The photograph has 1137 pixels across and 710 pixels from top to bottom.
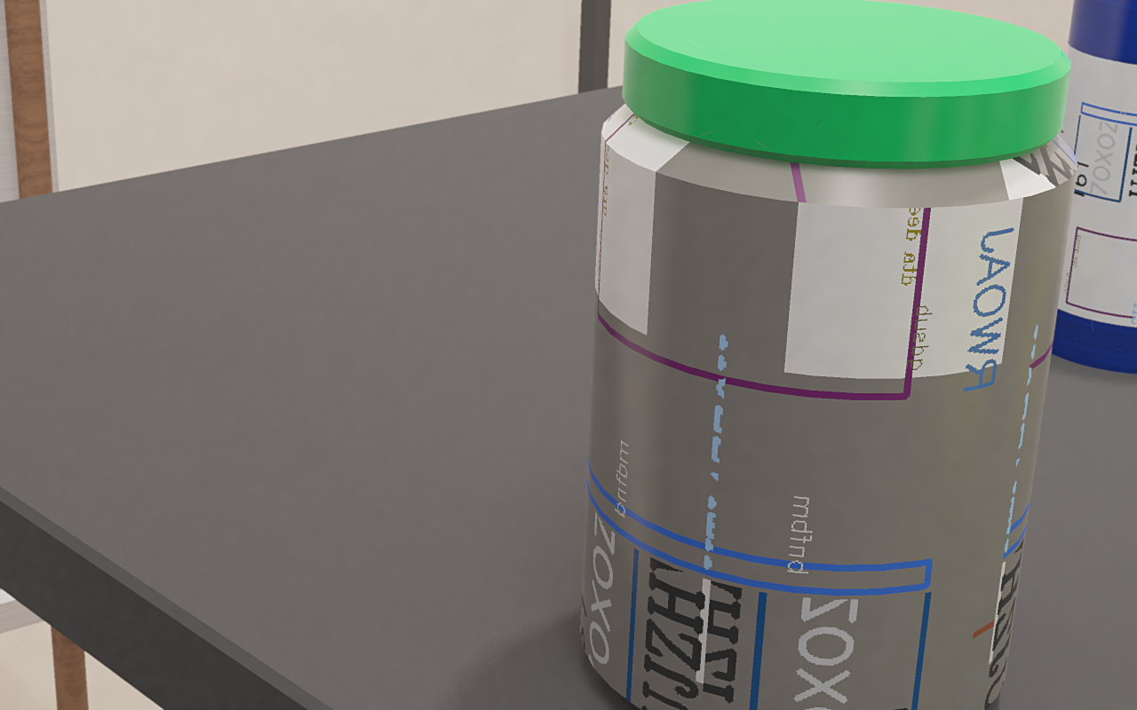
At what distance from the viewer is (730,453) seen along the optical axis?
1.062 ft

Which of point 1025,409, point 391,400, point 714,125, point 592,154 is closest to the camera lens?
point 714,125

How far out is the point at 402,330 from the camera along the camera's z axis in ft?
1.840

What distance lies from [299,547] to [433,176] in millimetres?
322

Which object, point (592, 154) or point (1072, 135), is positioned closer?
point (1072, 135)

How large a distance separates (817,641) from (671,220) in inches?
3.23

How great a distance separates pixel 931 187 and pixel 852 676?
9.3 cm

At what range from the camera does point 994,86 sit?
30.5 cm

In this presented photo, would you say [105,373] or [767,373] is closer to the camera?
[767,373]

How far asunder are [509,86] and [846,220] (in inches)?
117.88

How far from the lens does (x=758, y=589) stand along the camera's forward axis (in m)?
0.331

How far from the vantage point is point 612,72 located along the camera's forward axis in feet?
11.138

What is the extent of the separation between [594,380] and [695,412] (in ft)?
0.113

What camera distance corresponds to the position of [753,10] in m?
0.356

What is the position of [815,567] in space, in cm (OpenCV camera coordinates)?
(4.4, 3.8, 32.7)

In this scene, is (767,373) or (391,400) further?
(391,400)

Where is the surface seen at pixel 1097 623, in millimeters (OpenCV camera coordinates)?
(118, 60, 404)

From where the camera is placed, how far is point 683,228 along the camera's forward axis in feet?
1.037

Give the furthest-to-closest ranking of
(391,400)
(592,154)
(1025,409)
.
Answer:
1. (592,154)
2. (391,400)
3. (1025,409)

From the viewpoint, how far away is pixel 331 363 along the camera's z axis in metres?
0.533

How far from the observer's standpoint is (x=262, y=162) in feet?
2.408

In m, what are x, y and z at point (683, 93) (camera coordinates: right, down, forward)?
(0.020, -0.045, 0.314)

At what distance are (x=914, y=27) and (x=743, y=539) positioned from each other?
0.103 m
